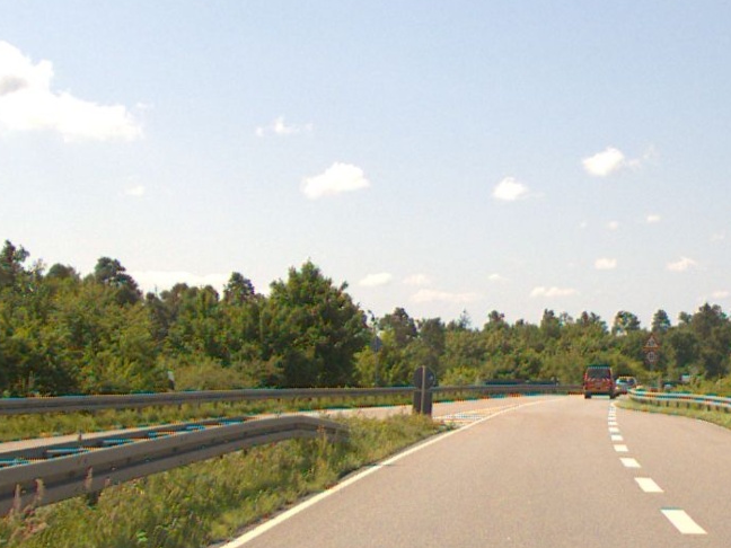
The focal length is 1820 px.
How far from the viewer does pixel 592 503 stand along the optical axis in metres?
20.9

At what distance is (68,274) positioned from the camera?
64087 mm

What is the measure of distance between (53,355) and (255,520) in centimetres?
3938

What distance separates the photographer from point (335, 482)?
78.0 ft

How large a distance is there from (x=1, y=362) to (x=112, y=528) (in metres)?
39.8

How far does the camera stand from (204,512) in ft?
53.7

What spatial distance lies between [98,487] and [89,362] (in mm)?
44630

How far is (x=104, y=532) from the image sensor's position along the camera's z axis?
14225 millimetres

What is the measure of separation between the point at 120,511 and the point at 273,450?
9.29 metres

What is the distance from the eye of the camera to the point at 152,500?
1517cm

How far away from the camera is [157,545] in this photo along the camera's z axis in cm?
1421

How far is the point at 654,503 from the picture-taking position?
20.8 meters

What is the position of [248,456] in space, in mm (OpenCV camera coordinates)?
(-1461, 2185, 23133)

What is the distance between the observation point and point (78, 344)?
5843 cm

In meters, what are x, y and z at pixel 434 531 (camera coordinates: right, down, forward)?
(0.65, 2.31, 17.09)

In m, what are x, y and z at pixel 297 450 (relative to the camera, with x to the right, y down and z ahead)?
(-0.92, 2.31, 25.15)
